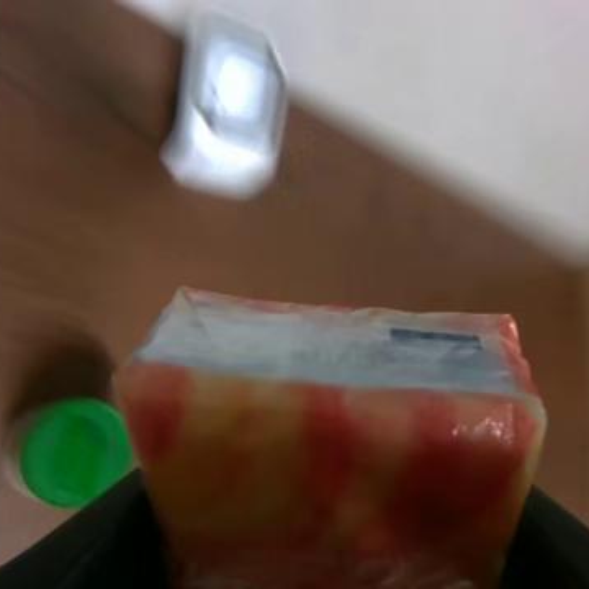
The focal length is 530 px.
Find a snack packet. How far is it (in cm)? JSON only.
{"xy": [336, 426], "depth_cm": 6.4}
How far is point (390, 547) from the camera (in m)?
0.070
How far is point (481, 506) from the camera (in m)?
0.067
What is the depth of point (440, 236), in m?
0.756
